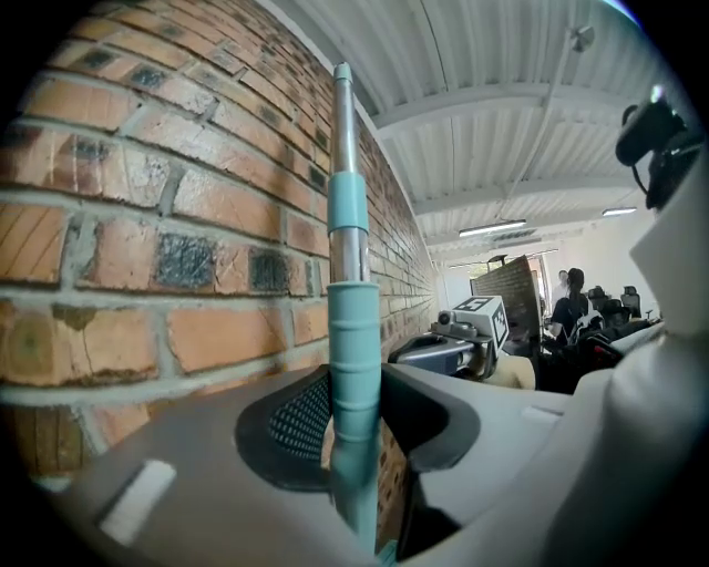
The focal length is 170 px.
(1) distance from camera to the spot at pixel (293, 328)?
Solution: 17.9 centimeters
(2) So how far away from us is the spot at pixel (280, 209) in this picture?
Solution: 18.5 centimeters
(3) What depth does the camera see the spot at pixel (481, 224) at?
Solution: 302.8 centimeters
